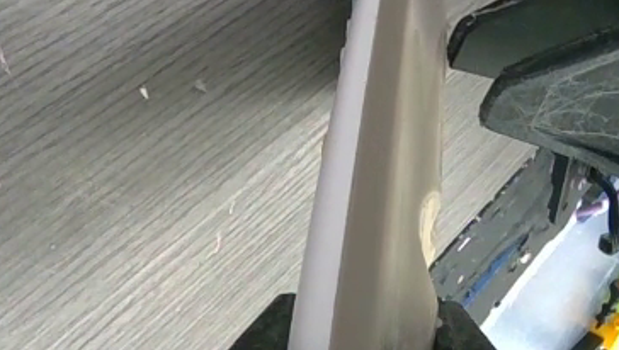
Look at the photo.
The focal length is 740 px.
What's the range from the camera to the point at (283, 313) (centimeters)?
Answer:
12.4 cm
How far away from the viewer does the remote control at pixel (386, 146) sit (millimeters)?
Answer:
130 mm
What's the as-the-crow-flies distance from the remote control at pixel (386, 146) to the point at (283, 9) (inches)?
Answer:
2.4 in
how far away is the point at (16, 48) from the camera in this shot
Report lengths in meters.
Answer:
0.129 m
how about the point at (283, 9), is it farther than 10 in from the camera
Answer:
No
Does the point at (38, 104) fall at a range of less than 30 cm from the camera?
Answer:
Yes
